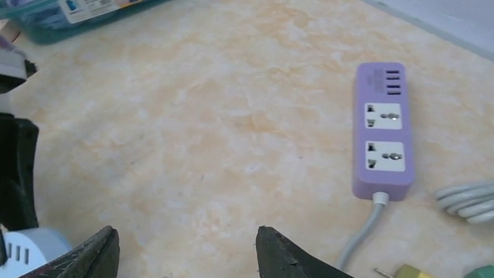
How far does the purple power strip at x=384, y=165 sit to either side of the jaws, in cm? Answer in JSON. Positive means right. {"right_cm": 17.8}
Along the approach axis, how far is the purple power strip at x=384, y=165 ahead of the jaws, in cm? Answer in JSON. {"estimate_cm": 15.0}
